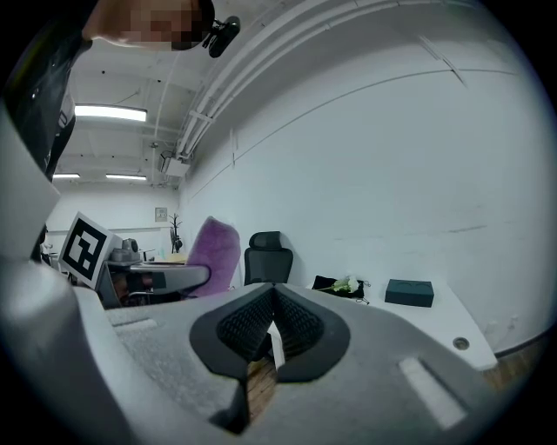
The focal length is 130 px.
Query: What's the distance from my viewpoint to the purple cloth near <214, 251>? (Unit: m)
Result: 0.17
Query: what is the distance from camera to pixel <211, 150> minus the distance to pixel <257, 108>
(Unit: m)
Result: 0.92
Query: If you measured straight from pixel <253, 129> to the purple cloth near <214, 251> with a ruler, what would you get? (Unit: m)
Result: 1.74
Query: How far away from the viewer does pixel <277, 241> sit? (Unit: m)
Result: 1.09
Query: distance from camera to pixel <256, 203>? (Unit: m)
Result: 1.41
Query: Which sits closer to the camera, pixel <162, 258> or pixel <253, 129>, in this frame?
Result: pixel <253, 129>
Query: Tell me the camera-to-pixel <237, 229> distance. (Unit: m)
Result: 1.68
